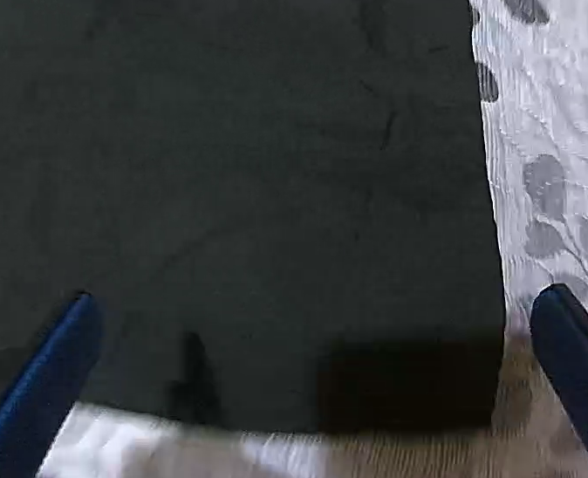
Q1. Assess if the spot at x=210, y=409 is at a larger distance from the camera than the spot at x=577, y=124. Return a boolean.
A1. False

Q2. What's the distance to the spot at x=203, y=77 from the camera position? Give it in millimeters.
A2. 204 mm.

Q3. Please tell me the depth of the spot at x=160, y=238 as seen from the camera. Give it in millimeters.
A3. 186 mm.

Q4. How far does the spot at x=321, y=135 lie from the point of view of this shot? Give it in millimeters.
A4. 194 mm.

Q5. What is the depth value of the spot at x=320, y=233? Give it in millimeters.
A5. 183 mm.

